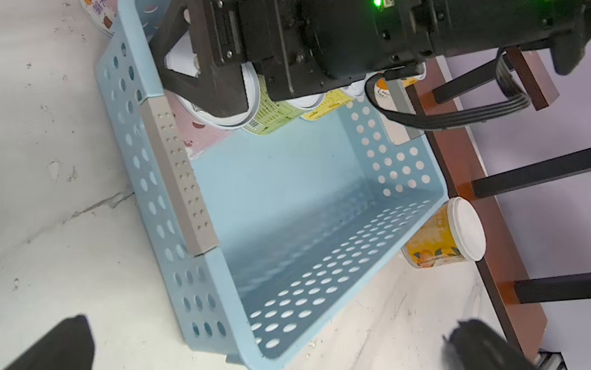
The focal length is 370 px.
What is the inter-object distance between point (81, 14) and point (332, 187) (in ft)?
0.902

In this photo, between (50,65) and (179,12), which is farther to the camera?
(50,65)

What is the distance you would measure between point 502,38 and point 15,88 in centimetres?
26.3

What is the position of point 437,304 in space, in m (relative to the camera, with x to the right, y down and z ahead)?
(0.172, 0.133, 0.495)

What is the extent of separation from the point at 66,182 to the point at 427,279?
418 millimetres

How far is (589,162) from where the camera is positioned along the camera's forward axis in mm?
533

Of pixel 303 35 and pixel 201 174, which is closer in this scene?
pixel 303 35

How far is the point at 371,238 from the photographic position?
0.345 meters

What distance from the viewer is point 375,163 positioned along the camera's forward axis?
43.9cm

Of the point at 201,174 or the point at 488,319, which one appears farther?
the point at 488,319

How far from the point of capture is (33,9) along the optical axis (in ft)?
0.759

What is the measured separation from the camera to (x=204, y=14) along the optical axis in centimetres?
15.1

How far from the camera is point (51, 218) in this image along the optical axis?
21.6 centimetres

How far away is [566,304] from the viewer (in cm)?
71.4

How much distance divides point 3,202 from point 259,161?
0.191 m

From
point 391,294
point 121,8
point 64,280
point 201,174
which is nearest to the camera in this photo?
point 121,8

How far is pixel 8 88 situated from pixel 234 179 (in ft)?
0.547

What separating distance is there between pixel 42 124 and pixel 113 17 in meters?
0.086

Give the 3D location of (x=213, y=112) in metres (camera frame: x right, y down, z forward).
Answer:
(-0.038, -0.032, 0.169)

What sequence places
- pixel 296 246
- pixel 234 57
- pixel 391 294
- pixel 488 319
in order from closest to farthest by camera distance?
pixel 234 57 → pixel 296 246 → pixel 391 294 → pixel 488 319

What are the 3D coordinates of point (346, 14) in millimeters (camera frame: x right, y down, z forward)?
(23, -73, 163)

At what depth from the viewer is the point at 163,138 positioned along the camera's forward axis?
0.185 meters

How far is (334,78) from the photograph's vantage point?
190mm
